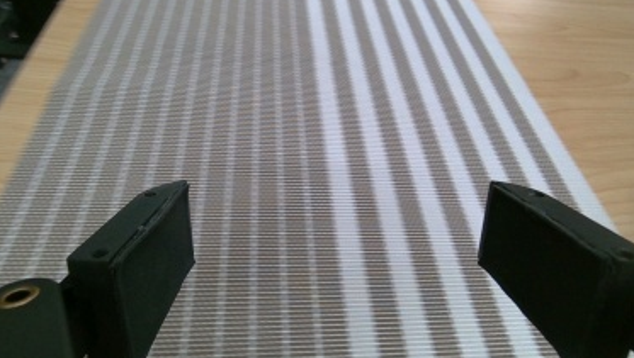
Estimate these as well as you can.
Tell me the distance from the viewpoint to the spot at pixel 628,17. (in cm) Roughly 34.8 cm from the viewpoint.
what is the distance from camera to the spot at pixel 226,355 minus the distance to the spot at pixel 138,212
(in cm) 5.8 cm farther.
I want to know how far the spot at pixel 138,212 is from the spot at pixel 130,2. (in cm) Estimated: 24.4 cm.
Which is closer to the camera if you compare the spot at pixel 111,277 and the spot at pixel 130,2? The nearer one is the spot at pixel 111,277.
What's the distance from my viewpoint to the spot at pixel 317,158? (in cm) 19.6 cm from the camera.
